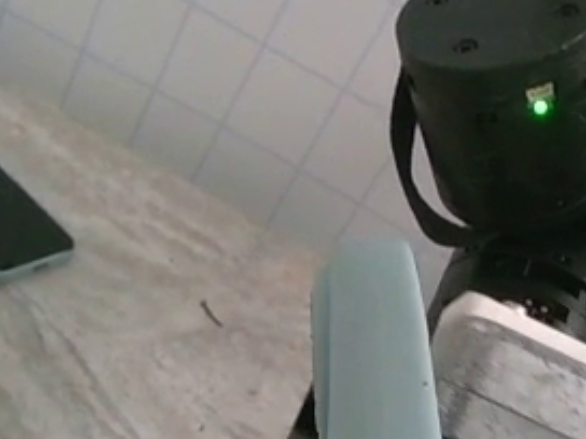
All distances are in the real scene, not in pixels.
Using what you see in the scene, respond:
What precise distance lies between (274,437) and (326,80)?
1.067 ft

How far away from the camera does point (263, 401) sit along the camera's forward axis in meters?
0.558

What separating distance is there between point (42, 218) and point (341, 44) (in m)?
0.285

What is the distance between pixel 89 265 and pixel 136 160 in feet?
0.492

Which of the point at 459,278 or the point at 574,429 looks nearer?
the point at 574,429

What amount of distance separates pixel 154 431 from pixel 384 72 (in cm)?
36.7

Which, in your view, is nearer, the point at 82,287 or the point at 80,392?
the point at 80,392

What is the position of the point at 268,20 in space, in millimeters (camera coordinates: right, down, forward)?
(-19, -166, 720)

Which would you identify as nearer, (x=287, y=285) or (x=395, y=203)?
(x=287, y=285)

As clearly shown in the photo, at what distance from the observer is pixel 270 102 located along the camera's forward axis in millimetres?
751

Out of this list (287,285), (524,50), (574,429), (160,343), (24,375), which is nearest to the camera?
(574,429)

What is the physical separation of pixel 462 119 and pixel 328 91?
1.716 ft

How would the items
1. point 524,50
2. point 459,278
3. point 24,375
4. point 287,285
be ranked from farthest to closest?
point 287,285, point 24,375, point 459,278, point 524,50

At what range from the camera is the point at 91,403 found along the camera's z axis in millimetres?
497

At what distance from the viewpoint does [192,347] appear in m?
0.570

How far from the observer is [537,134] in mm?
217

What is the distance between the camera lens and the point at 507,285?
244 millimetres

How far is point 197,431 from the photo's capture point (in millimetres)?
513

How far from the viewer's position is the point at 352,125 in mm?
744

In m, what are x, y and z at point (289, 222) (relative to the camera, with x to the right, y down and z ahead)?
(-0.002, 0.003, 0.798)

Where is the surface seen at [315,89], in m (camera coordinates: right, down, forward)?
(0.021, -0.112, 0.737)

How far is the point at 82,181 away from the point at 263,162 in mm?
180

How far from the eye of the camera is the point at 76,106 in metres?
0.798
